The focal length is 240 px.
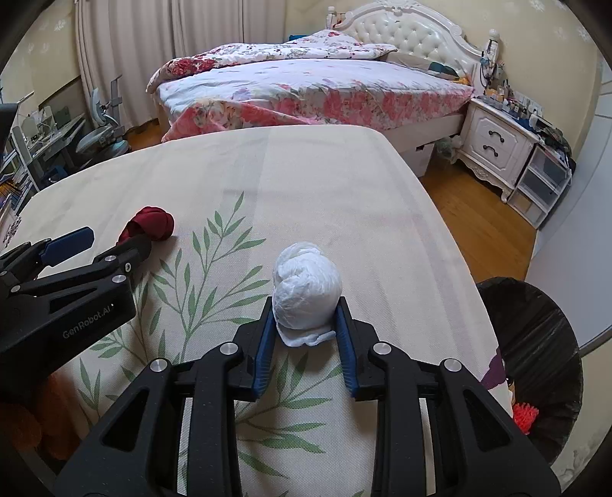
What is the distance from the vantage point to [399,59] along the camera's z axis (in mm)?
1265

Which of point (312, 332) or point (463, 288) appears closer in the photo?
point (312, 332)

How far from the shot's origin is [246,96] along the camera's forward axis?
0.451m

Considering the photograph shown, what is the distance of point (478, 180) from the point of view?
52.38 inches

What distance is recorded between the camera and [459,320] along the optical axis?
0.384 feet

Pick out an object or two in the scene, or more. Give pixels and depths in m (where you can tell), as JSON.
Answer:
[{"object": "black-lined trash bin", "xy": [536, 352]}, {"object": "cream tablecloth", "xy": [306, 192], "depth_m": 0.190}, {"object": "crumpled white plastic bag", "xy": [306, 288], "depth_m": 0.095}]

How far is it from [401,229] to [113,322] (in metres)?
0.184

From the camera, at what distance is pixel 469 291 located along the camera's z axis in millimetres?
129

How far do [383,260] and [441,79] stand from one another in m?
1.665

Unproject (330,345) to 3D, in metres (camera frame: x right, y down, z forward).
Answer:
(0.012, 0.050, 0.113)

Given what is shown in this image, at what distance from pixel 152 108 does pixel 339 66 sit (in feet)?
7.344

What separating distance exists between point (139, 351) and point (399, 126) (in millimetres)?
1035

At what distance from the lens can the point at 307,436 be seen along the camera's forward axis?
0.083 meters

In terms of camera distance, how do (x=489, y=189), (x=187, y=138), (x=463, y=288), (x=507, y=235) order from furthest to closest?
(x=489, y=189)
(x=507, y=235)
(x=187, y=138)
(x=463, y=288)

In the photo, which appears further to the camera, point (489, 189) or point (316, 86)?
point (489, 189)

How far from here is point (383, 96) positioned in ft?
2.227

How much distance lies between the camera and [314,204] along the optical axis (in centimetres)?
18.0

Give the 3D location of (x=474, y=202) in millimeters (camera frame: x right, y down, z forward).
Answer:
(1045, -278, 1182)
